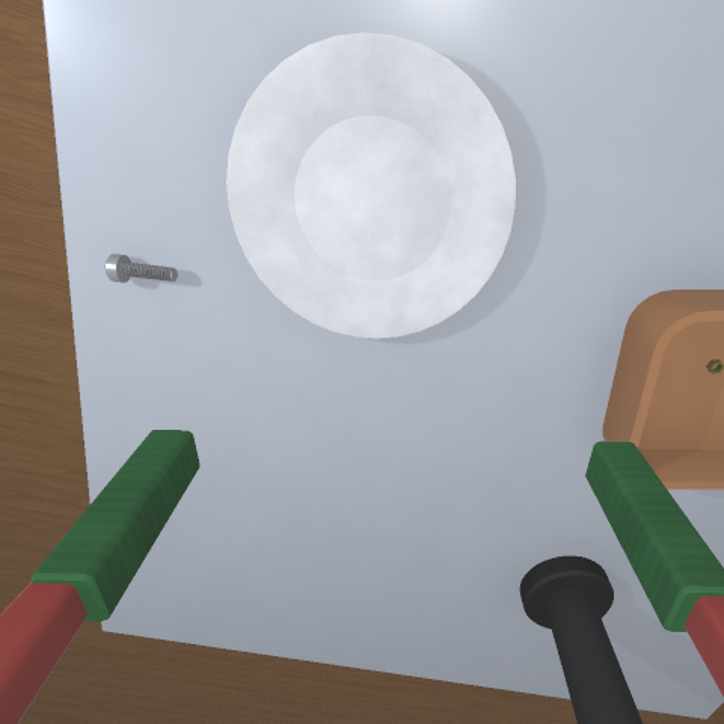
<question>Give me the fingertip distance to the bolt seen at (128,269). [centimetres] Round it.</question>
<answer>approx. 31 cm</answer>
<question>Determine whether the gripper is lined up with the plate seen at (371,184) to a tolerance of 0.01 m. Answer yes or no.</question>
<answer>no</answer>
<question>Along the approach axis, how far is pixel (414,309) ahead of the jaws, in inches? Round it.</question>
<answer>approx. 9 in</answer>
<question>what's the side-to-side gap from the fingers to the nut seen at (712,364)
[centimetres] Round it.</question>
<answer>right by 24 cm</answer>
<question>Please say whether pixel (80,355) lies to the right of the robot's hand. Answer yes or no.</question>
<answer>no</answer>
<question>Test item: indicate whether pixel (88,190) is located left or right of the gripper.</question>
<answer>left</answer>
